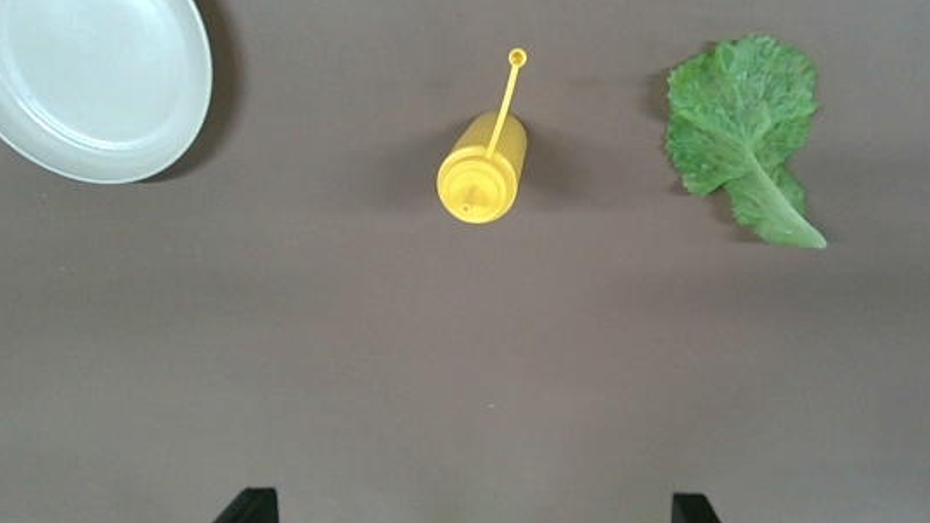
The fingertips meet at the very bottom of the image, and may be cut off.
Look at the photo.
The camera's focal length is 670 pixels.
Q: Before grasping the yellow squeeze bottle at 480,170, what lateral and vertical alignment move is needed (centimetres)? Leave out the unit. Use signs: + is right and down.
A: [-1.3, -8.7]
Q: relative position of the green lettuce leaf at 742,101 wrt fingertips in gripper coords
(Unit: centimetres) Leave out the unit. Use signs: + is right and down and forward.
A: [+17.3, -14.1, +34.4]
Q: Would the yellow squeeze bottle at 480,170 remain out ahead of the end effector after it moves 40 centimetres forward? Return a boolean.
A: false
